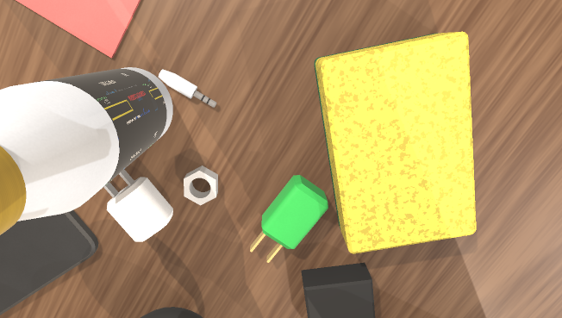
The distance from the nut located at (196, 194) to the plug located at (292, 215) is 6.0 centimetres.
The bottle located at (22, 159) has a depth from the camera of 10.2 centimetres.
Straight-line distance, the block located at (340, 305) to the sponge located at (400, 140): 11.0 centimetres.
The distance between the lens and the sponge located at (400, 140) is 20.3 centimetres.
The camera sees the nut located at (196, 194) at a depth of 23.7 centimetres.
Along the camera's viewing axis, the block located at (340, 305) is 24.3 centimetres out.
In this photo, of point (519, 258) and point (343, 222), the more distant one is point (519, 258).
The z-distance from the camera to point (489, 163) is 24.4 centimetres.
